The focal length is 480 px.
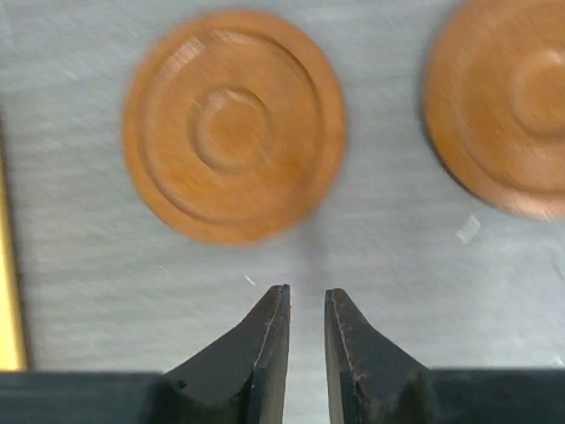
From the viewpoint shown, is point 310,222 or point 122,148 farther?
point 122,148

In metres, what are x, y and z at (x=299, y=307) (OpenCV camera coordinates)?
(0.008, 0.046, 0.229)

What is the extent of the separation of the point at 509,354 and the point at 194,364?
0.577 ft

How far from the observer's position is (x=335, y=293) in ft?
0.441

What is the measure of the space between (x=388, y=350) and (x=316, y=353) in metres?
0.143

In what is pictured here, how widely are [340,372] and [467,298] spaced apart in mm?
153

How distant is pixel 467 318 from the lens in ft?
0.695

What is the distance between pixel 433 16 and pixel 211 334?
185 mm

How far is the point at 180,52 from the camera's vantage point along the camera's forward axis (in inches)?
9.16

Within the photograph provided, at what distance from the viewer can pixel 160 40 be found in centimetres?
23.5

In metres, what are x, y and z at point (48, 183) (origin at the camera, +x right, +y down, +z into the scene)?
(-0.122, -0.015, 0.258)

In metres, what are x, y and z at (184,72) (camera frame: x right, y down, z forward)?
(-0.046, -0.066, 0.233)

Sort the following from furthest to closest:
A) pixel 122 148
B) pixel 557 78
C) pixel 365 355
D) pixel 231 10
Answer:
pixel 122 148
pixel 231 10
pixel 557 78
pixel 365 355

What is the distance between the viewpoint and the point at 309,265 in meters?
0.228

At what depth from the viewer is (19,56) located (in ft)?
0.858

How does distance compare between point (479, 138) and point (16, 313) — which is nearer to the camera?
point (479, 138)

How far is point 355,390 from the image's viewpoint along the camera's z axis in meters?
0.067

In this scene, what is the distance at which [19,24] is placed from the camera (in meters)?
0.261

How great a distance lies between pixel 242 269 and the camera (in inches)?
9.26

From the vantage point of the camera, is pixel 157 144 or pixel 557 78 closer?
pixel 557 78

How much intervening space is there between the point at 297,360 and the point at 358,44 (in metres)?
0.153

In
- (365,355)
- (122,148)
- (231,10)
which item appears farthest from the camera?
(122,148)

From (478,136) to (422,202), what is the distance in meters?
0.038
